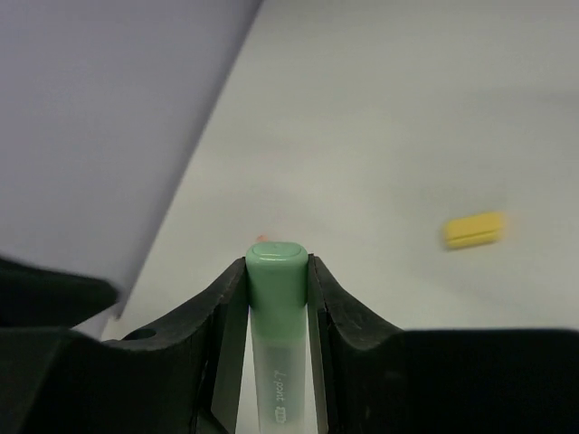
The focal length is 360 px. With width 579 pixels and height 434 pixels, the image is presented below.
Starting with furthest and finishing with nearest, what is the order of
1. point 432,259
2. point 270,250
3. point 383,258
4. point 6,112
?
point 6,112, point 383,258, point 432,259, point 270,250

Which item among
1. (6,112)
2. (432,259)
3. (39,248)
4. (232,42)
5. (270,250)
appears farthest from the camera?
(232,42)

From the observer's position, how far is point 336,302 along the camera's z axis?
0.314ft

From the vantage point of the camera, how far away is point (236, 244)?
18.58 inches

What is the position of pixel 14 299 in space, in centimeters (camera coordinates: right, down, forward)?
(-14.7, 4.3, 18.8)

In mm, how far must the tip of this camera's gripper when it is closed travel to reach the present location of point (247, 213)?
336

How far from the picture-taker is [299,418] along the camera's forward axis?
17.5 cm

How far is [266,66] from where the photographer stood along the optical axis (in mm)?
575

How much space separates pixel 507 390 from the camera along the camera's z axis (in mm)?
31

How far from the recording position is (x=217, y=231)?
509 millimetres

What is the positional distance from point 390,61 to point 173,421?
0.43 metres

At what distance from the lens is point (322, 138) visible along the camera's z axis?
438 millimetres

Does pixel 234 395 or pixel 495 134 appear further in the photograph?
pixel 495 134

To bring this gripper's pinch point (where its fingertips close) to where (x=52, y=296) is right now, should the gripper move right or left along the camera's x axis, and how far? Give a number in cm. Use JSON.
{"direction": "left", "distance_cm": 12.4}

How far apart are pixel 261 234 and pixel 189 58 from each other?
1.128 feet

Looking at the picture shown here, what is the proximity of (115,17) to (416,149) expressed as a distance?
459 millimetres

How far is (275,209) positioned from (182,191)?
0.770 ft

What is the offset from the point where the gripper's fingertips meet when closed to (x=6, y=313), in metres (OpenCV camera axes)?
(-0.148, 0.031, 0.041)

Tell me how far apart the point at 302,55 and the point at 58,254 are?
0.47m

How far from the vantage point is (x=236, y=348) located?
105 mm

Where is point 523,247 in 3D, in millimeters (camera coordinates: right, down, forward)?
(173, 21, 264)

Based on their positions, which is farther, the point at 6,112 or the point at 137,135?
the point at 137,135

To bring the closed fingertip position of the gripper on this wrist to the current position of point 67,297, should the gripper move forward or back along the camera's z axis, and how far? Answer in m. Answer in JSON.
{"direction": "forward", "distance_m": 0.044}

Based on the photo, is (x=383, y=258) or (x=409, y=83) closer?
(x=383, y=258)

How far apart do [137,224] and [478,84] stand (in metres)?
0.54

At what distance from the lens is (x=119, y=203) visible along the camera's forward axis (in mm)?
580

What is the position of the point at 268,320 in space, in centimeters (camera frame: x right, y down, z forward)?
(-1.0, 4.2, 14.9)
